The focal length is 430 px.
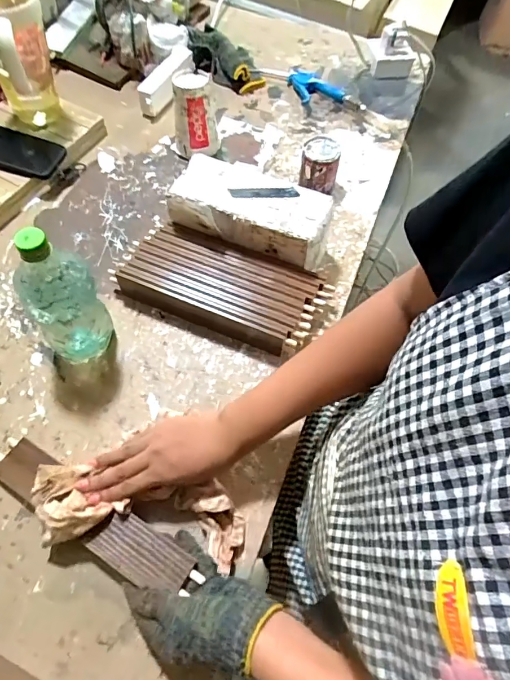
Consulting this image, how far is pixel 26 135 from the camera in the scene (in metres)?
0.785

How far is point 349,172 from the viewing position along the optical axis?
0.823m

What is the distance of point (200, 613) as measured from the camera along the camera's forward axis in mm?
375

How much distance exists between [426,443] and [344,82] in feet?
3.447

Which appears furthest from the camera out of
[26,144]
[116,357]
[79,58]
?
[79,58]

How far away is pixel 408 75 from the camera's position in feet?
3.330

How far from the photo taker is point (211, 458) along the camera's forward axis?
0.463 m

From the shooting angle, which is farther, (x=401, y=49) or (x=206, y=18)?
(x=206, y=18)

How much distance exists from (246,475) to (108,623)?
20.5 cm

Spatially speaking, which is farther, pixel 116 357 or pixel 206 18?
pixel 206 18

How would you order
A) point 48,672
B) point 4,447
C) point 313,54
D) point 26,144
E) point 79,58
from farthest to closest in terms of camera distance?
point 313,54 > point 79,58 > point 26,144 > point 4,447 > point 48,672

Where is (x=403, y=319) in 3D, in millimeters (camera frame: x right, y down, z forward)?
(142, -19, 411)

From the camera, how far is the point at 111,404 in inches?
22.25

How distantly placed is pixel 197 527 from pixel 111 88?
0.940m

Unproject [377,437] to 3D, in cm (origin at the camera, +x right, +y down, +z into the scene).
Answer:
(8.2, 6.5, 28.9)

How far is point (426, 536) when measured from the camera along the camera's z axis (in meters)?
0.234

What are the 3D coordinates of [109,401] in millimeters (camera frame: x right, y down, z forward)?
(-192, 81, 567)

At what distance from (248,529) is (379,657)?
9.19 inches

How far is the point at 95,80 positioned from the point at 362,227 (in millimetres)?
692

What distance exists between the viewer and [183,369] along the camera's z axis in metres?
0.596

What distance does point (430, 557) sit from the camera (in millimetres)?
229

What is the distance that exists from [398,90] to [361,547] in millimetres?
1048

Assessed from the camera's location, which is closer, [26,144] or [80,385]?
[80,385]
